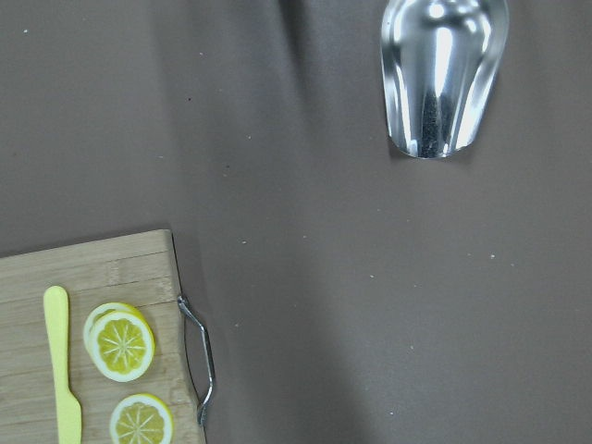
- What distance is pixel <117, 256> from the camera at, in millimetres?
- Close to 387 mm.
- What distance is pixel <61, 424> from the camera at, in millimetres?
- Close to 383 mm.
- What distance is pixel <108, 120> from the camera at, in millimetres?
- Close to 409 mm.
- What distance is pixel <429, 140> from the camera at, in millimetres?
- Close to 362 mm.
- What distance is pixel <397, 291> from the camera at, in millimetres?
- Close to 376 mm.
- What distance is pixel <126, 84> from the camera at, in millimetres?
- Close to 408 mm.
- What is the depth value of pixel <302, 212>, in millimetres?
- 387 mm or so.
